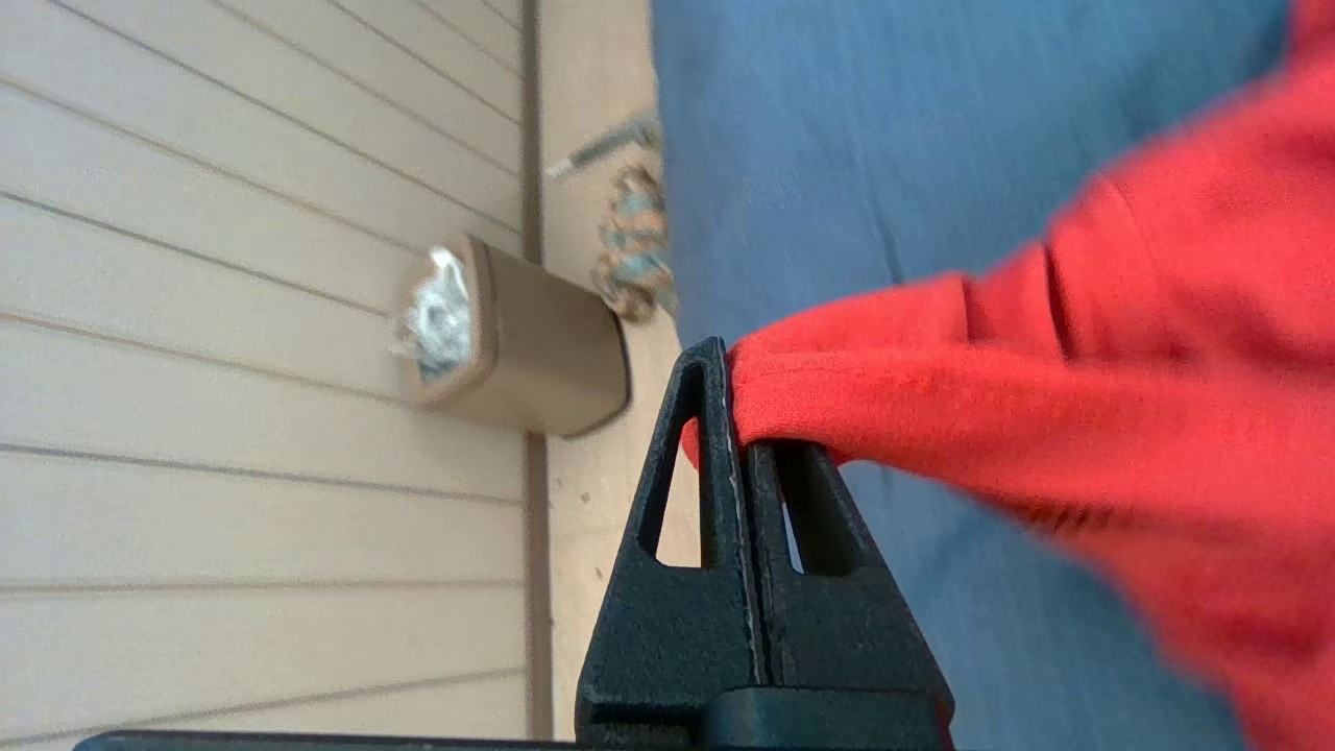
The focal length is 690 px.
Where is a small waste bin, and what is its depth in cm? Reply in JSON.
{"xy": [512, 348], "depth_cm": 95.7}
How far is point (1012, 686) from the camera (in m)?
0.175
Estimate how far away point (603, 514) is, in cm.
114.8
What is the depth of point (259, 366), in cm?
88.4
